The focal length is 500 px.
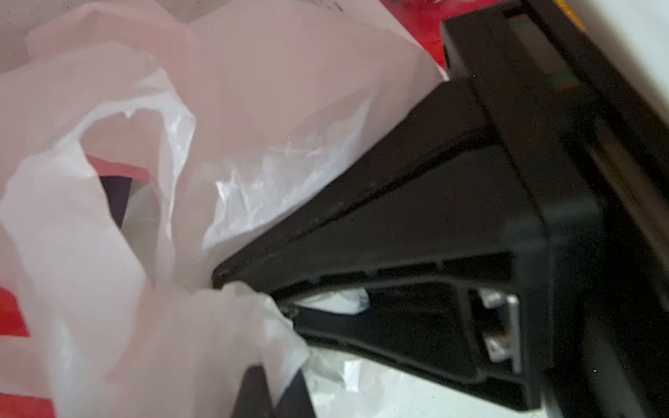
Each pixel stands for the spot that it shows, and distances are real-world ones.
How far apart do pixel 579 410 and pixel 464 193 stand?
51mm

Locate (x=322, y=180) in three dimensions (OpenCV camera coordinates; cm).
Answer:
(-0.3, -0.7, 12.3)

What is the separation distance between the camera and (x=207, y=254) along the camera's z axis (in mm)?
121

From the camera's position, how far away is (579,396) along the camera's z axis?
0.12m

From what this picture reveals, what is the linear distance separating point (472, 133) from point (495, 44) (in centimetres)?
2.7

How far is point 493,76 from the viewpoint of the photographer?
0.376ft

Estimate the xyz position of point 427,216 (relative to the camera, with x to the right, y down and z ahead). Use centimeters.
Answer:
(1.8, 0.0, 10.4)

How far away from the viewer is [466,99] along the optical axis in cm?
11.5

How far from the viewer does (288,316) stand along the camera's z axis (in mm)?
135

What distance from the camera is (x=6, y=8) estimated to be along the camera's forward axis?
0.24m

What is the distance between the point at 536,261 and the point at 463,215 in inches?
0.54

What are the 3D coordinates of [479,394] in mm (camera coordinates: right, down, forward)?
(34, 41, 138)

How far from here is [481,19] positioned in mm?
129

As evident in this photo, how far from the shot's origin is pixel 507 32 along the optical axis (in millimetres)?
124

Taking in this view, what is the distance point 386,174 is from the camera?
115 millimetres

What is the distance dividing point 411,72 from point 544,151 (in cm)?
4.0
